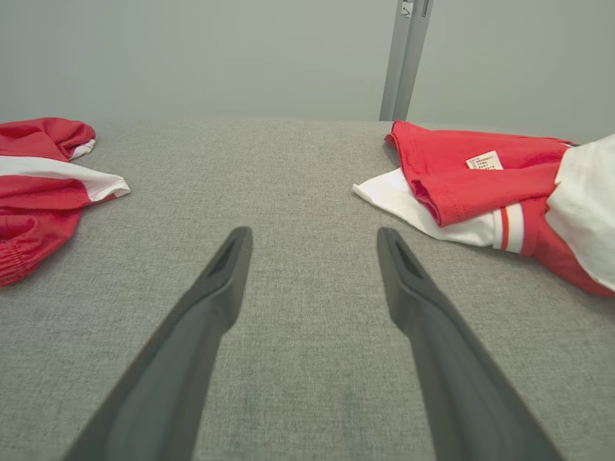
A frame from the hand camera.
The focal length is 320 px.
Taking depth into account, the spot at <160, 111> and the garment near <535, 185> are 697 mm apart.
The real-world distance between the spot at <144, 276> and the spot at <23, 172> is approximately 124 mm.
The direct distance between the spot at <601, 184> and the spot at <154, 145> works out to 371 mm.
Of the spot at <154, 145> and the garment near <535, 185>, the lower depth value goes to the garment near <535, 185>.
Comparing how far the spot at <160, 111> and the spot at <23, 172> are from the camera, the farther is the spot at <160, 111>.
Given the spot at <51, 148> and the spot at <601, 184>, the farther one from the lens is the spot at <51, 148>.
